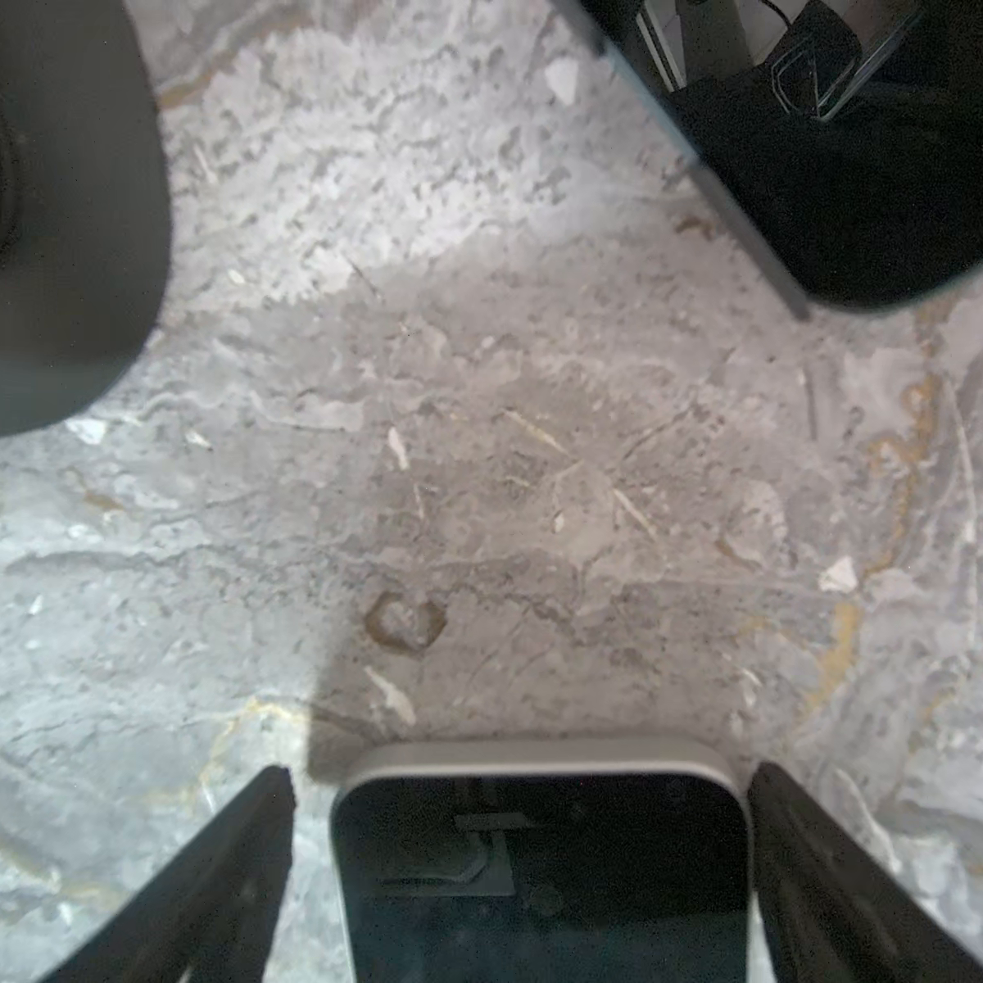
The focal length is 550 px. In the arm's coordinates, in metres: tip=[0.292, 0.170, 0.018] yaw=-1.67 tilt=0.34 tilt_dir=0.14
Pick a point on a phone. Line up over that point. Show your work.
Phone: at (531, 862)
Spot straight below the gripper: (510, 794)
Gap right in the image ≈ 0.004 m
Gap up in the image ≈ -0.010 m
Image right, in the arm's axes = (cos(yaw), sin(yaw)) = (cos(-1.67), sin(-1.67)) = (-0.099, -0.995)
Image up, in the arm's axes = (-sin(yaw), cos(yaw)) = (0.995, -0.099)
Move = gap right × image right + gap up × image up = 0.004 × (-0.099, -0.995) + (-0.010) × (0.995, -0.099) = (-0.010, -0.003) m
Goal = tip + move = (0.292, 0.170) + (-0.010, -0.003) = (0.282, 0.167) m
Length of the move = √((-0.010)² + (-0.003)²) = 0.010 m
Lined up already (within 0.02 m)? 0.010 < 0.02, so yes
